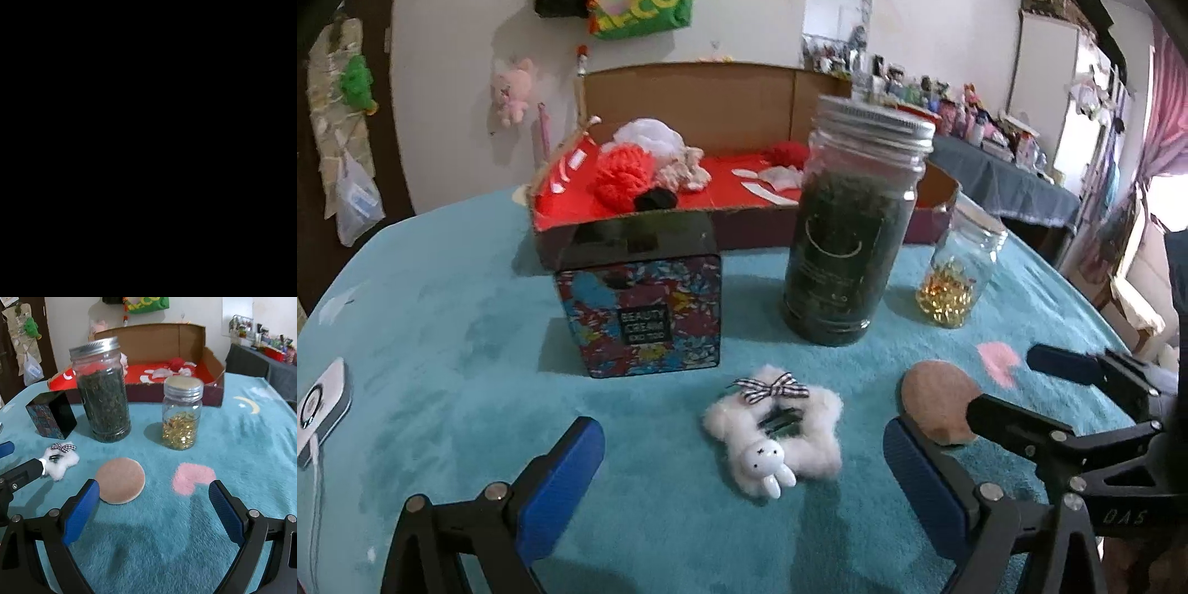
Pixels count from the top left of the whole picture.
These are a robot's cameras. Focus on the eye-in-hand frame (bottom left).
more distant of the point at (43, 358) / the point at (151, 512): point at (43, 358)
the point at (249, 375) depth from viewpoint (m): 0.683
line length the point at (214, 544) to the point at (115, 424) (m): 0.166
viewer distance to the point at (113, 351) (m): 0.128
